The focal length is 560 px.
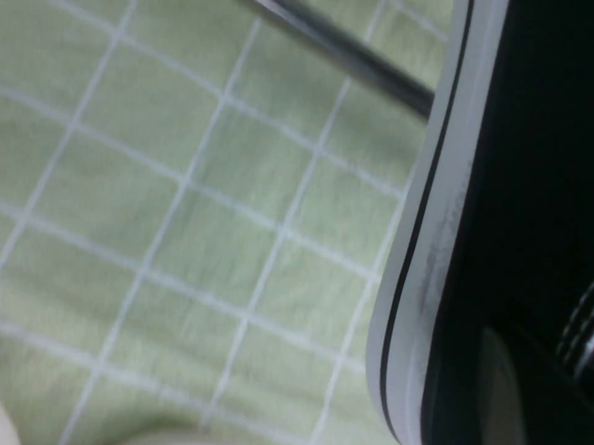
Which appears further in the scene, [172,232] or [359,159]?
[359,159]

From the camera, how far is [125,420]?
0.23m

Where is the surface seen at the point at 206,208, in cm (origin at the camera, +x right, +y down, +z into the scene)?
(-3.9, -0.6, 24.3)

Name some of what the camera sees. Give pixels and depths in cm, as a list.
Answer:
- rack bar (349, 52): 19.6 cm

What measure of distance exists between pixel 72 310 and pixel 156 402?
0.169ft

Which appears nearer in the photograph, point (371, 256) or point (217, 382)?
point (217, 382)

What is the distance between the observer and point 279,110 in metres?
0.26

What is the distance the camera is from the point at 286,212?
10.03 inches

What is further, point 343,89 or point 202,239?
point 343,89

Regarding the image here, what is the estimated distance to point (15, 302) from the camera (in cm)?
21.7

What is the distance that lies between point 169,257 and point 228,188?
0.04 metres

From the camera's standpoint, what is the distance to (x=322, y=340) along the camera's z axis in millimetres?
258

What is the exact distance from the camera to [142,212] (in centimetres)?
23.4

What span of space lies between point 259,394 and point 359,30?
175 mm

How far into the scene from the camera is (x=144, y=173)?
0.772 ft

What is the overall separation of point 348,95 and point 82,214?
132 millimetres

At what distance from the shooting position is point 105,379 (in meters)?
0.23

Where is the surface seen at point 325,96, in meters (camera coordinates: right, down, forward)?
(0.013, -0.059, 0.263)
